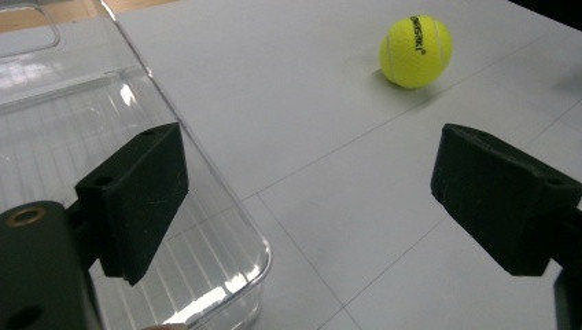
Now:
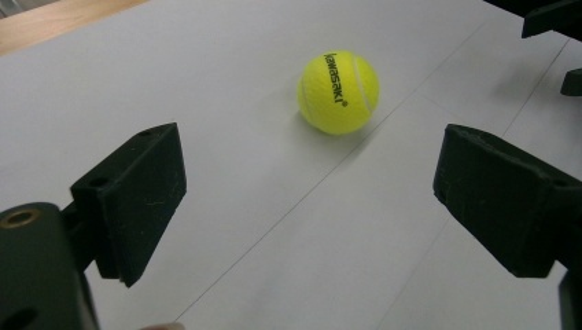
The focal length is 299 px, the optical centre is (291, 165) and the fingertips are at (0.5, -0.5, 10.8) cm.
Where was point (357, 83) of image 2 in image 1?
[436, 36]
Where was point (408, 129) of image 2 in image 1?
[471, 97]
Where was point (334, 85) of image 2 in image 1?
[416, 36]
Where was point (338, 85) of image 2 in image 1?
[420, 36]
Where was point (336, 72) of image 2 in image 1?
[420, 26]
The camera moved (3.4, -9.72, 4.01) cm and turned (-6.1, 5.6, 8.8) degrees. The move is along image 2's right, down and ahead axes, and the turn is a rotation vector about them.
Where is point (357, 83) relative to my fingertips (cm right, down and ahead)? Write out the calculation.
In image 1: (436, 36)
Lens distortion: small
With the camera's turn undone = (436, 36) rotated by (6.1, -5.6, -8.8) degrees = (385, -17)
Disparity in y = -17 - 83 = -100 px
Pixels from centre = -17 - 165 = -182 px
Depth = (focal length * move down - pixels from centre * move ahead) / disparity = (299 * (-9.72) - (-182) * 4.01) / (-100) = (-2906.28 - (-729.82)) / (-100) = -2176.46 / (-100) = 21.8 cm
Right of the camera = (x - centre x) * depth / focal length = (357 - 291) * 21.8 / 299 = 4.8 cm
Down from the camera = (y - centre y) * depth / focal length = (83 - 165) * 21.8 / 299 = -6.0 cm
Offset = (right, down, depth) - fingertips = (4.8, -6.0, 21.8) - (0.5, -0.5, 10.8) = (4.3, -5.5, 11.0) cm
Would the fingertips close on that exact spot? no
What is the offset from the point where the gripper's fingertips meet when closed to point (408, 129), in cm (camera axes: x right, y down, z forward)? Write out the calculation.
In image 1: (471, 97)
Lens distortion: small
With the camera's turn undone = (471, 97) rotated by (6.1, -5.6, -8.8) degrees = (424, 43)
Disparity in y = 43 - 129 = -86 px
Pixels from centre = 43 - 165 = -122 px
Depth = (focal length * move down - pixels from centre * move ahead) / disparity = (299 * (-9.72) - (-122) * 4.01) / (-86) = (-2906.28 - (-489.22)) / (-86) = -2417.06 / (-86) = 28.1 cm
Right of the camera = (x - centre x) * depth / focal length = (408 - 291) * 28.1 / 299 = 11.0 cm
Down from the camera = (y - centre y) * depth / focal length = (129 - 165) * 28.1 / 299 = -3.4 cm
Offset = (right, down, depth) - fingertips = (11.0, -3.4, 28.1) - (0.5, -0.5, 10.8) = (10.5, -2.9, 17.3) cm
Would the fingertips close on that exact spot? no
